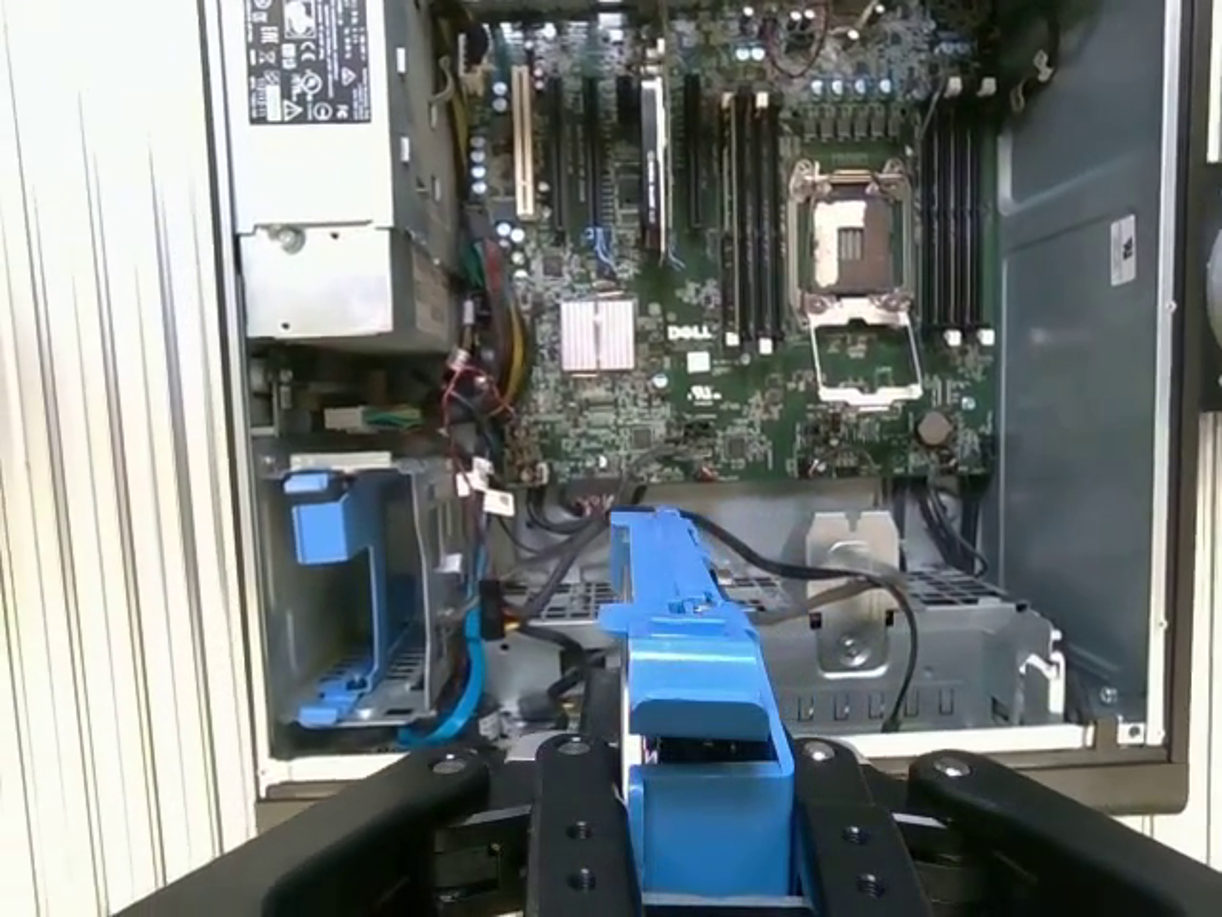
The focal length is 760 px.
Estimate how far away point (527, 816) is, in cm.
10.6
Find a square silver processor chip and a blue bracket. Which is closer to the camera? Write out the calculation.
Square silver processor chip: at (596, 325), depth ≈ 46.7 cm
Blue bracket: at (711, 822), depth ≈ 10.2 cm
Comparison: 10.2 < 46.7
Closer to the camera: blue bracket
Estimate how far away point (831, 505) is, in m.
0.499
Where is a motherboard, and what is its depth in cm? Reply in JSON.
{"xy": [732, 199], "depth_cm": 46.5}
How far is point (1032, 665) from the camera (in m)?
0.361
